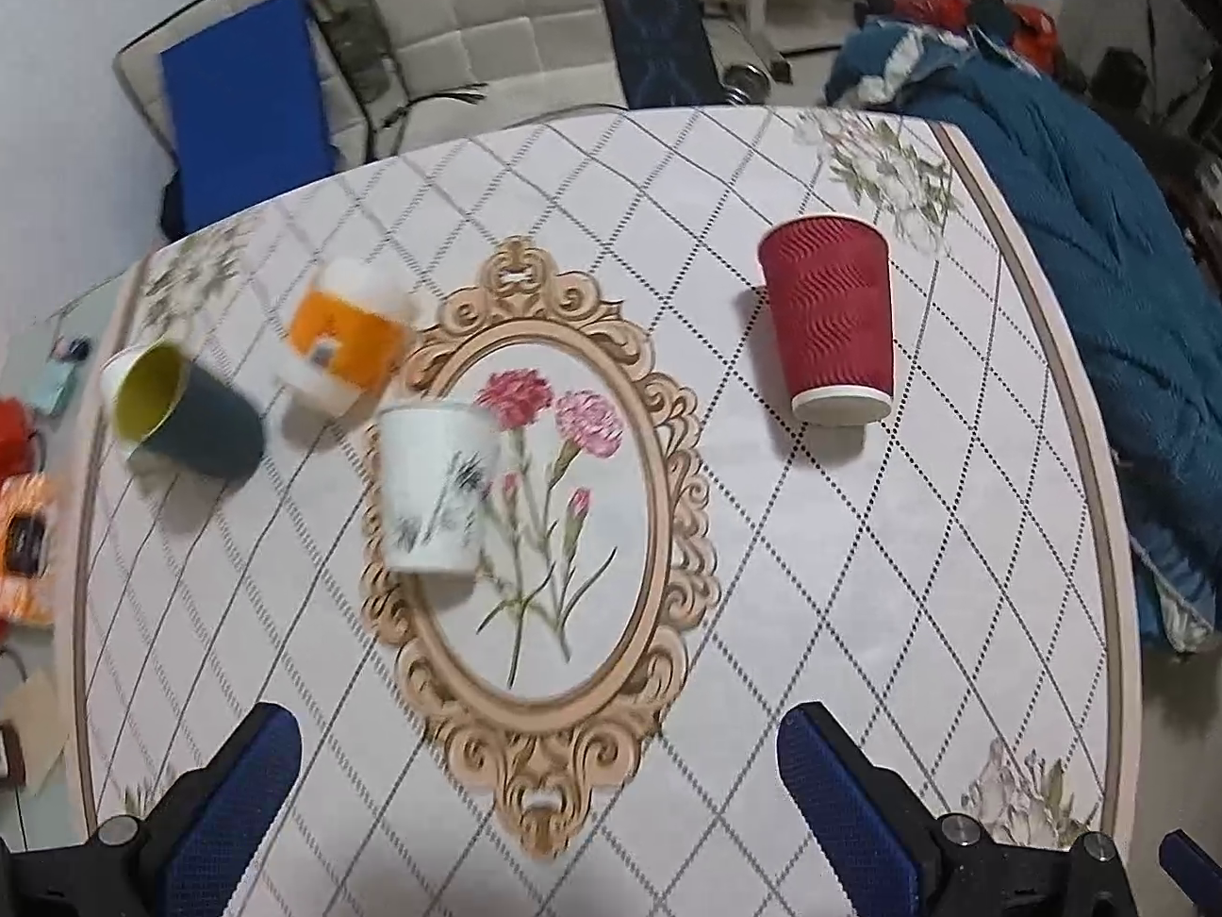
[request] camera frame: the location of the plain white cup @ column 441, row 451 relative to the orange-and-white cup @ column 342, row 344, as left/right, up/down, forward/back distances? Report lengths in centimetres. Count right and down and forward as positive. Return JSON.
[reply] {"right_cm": 7.1, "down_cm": 7.5, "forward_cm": -3.0}
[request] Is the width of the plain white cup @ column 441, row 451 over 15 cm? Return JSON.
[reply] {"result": false}
